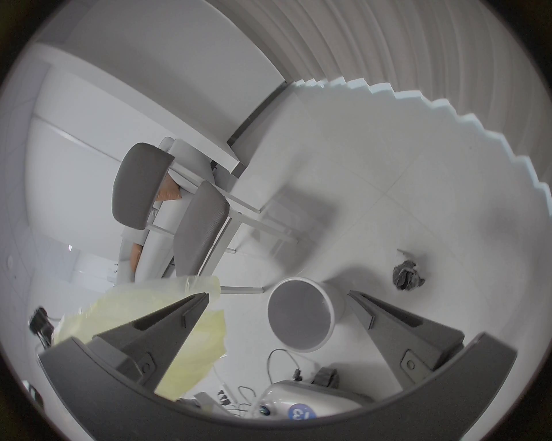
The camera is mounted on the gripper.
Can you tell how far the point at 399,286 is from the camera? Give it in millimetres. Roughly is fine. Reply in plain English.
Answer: Somewhere near 334 millimetres.
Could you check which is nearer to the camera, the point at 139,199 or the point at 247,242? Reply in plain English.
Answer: Should be the point at 139,199.
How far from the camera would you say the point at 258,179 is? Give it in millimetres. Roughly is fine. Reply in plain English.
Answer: 1143 millimetres or so.
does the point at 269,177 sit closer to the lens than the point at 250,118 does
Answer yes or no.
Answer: yes
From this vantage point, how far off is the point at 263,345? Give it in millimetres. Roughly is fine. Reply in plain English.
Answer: Roughly 647 millimetres from the viewpoint.
